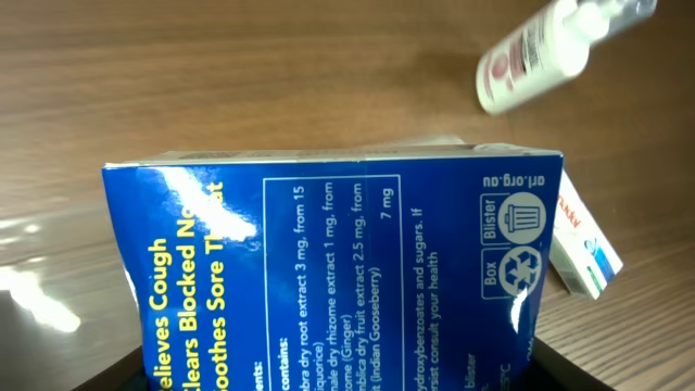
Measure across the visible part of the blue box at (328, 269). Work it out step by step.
True size ≈ 7.4 cm
Endpoints: (128, 273), (546, 266)
Size in pixels = √((546 - 128)² + (273 - 266)²) = 418 px
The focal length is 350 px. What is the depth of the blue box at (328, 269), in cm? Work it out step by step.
Depth = focal length · true size / size in pixels = 350 · 7.4 / 418 = 6.2 cm
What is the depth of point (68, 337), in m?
0.222
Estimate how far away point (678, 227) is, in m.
0.401
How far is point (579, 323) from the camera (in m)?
0.342
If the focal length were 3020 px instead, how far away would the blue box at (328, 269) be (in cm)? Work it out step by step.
Depth = focal length · true size / size in pixels = 3020 · 7.4 / 418 = 53.5 cm
